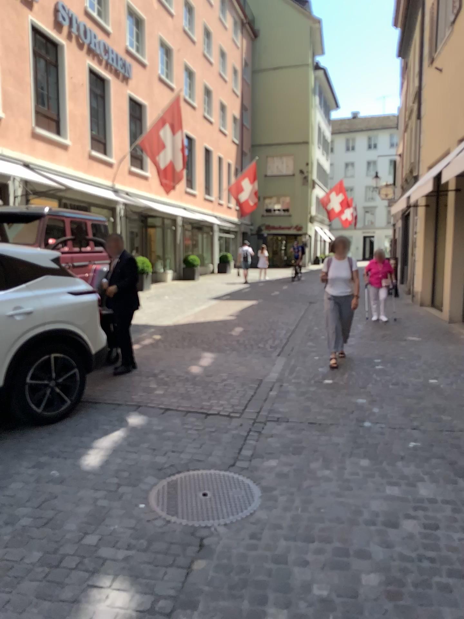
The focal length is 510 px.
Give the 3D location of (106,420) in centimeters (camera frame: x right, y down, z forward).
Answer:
(-111, 99, 447)

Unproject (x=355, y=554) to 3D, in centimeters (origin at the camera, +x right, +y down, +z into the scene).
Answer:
(62, 125, 257)

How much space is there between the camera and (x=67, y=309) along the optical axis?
4.53 metres

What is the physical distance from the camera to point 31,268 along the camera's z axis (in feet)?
15.1

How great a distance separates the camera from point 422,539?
2.68 m

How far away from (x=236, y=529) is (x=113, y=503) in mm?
786

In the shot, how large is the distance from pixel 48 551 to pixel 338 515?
5.24ft

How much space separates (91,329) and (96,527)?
2.40 meters

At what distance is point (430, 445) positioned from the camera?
3957mm

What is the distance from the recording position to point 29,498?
3121 millimetres

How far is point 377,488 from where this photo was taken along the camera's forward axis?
327cm

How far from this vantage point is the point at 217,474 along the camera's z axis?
3494 millimetres

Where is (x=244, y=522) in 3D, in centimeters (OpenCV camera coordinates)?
(6, 123, 291)

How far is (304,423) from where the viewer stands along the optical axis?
177 inches

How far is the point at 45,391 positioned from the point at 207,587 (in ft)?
8.67

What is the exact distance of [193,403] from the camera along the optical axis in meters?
4.96

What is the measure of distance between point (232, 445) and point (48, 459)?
1.38m
